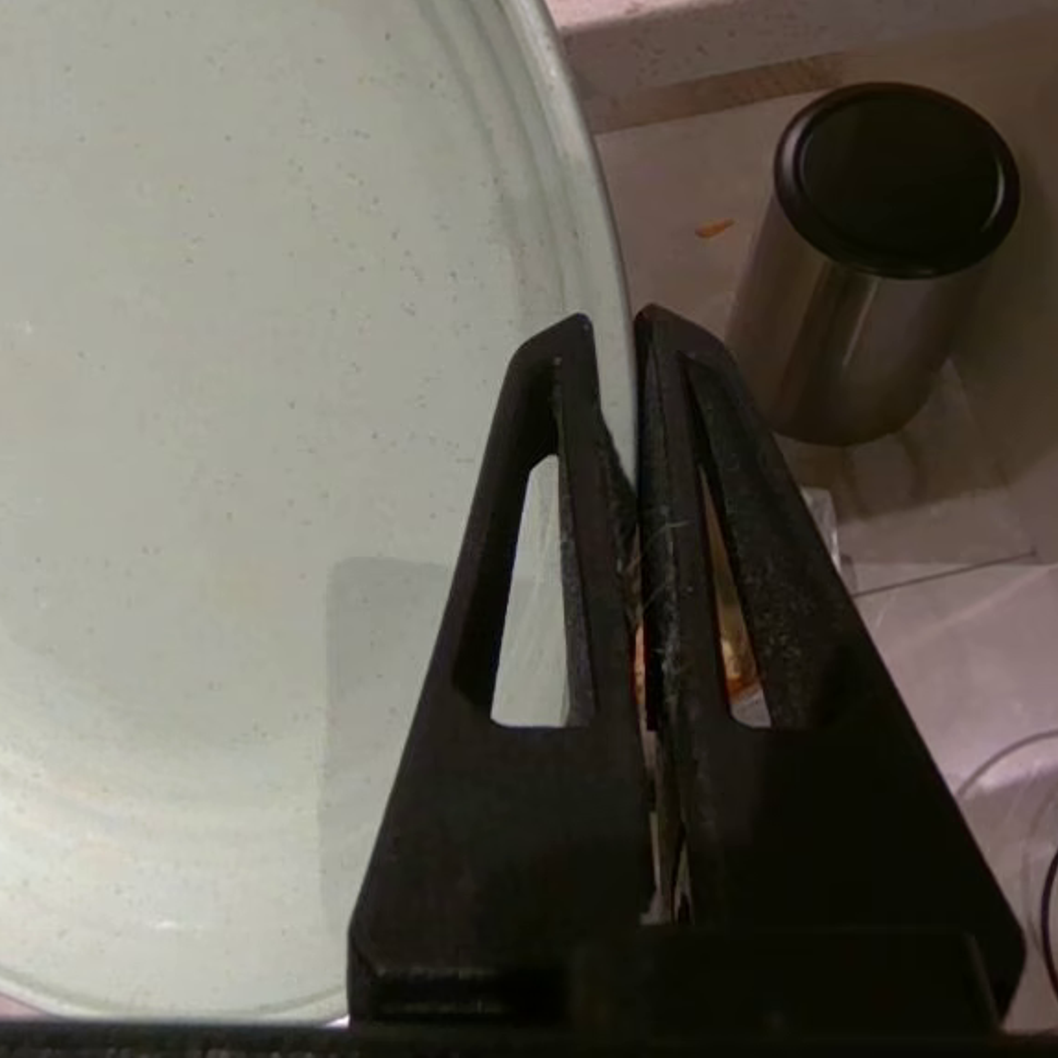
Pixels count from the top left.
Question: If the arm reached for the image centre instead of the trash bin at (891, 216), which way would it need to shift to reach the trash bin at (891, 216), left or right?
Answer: right

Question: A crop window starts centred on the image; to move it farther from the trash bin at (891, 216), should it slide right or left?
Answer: left

